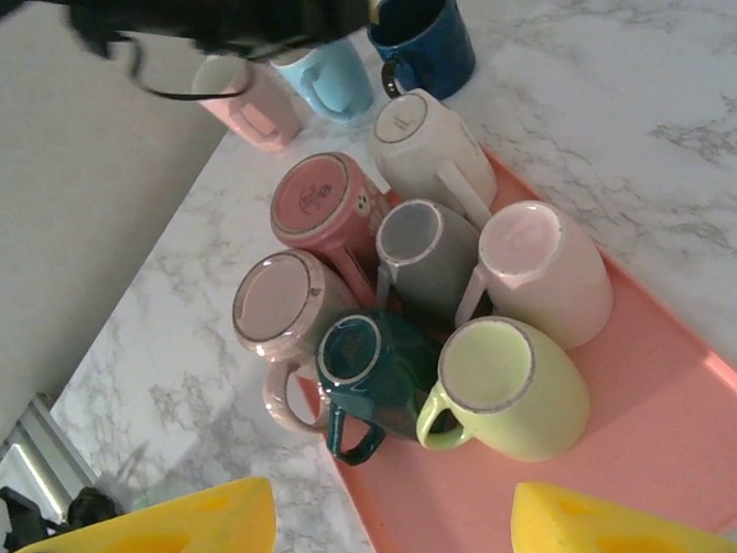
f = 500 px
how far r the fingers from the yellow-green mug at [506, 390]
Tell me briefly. Approximately 19.1 cm.
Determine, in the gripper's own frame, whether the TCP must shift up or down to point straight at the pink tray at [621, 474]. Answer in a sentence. For pointing at the pink tray at [621, 474], the required vertical shift in the end effector's frame is down.
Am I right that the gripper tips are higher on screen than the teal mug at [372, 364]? No.
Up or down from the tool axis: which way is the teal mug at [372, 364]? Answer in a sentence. In the gripper's own frame, the vertical direction toward the teal mug at [372, 364] is down.
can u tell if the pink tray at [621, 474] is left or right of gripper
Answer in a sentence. Pretty sure it's right.
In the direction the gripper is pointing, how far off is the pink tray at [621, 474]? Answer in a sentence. The pink tray at [621, 474] is 18.0 cm ahead.
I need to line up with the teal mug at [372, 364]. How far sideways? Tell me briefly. Approximately 1.4 cm to the left.
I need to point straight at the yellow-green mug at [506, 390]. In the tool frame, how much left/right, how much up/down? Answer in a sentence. Move the gripper 6.1 cm to the right and 8.2 cm down.
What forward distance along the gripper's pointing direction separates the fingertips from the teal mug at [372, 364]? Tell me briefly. Approx. 19.8 cm.
